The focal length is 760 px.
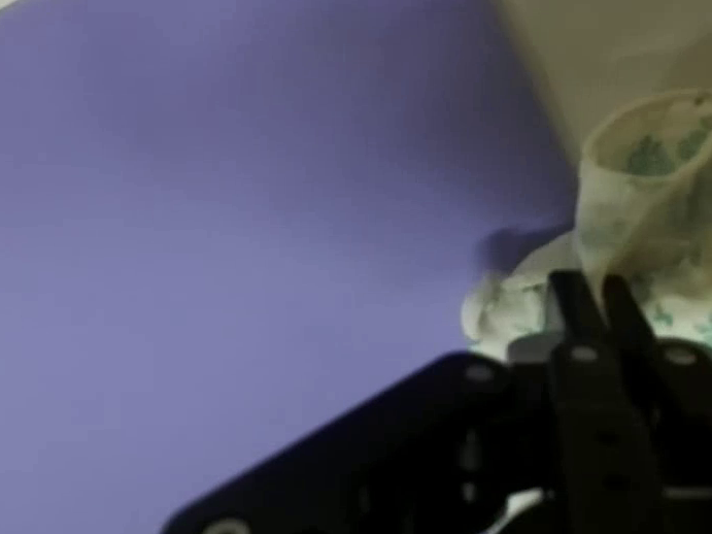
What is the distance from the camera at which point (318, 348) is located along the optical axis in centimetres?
20.6

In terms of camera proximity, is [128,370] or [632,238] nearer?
[632,238]

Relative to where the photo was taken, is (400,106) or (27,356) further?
(27,356)

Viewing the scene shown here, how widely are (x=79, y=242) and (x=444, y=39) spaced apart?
4.14 inches

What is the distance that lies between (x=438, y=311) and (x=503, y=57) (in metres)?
0.067

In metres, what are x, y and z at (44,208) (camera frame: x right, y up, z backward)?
(-0.076, 0.015, -0.199)

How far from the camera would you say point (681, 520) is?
0.088 m

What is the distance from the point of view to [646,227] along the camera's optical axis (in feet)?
0.503

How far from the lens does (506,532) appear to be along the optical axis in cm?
9.0

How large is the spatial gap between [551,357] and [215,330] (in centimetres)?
10.8

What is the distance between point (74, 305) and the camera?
210 millimetres

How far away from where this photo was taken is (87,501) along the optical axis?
24.0 centimetres

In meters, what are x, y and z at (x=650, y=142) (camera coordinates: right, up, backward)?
(0.063, 0.027, -0.155)

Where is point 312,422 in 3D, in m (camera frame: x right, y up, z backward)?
(-0.012, -0.043, -0.217)

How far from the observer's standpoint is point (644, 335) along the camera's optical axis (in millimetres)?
133

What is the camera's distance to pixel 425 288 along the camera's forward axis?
0.194 metres

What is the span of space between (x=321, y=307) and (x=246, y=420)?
0.141 ft

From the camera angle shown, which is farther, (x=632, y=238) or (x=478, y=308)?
(x=478, y=308)

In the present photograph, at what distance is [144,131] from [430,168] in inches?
2.68

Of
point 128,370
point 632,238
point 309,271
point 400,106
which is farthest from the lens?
point 128,370

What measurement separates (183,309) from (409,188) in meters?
0.069

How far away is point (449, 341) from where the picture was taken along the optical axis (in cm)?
20.0

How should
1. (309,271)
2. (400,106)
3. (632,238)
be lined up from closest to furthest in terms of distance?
(632,238), (400,106), (309,271)
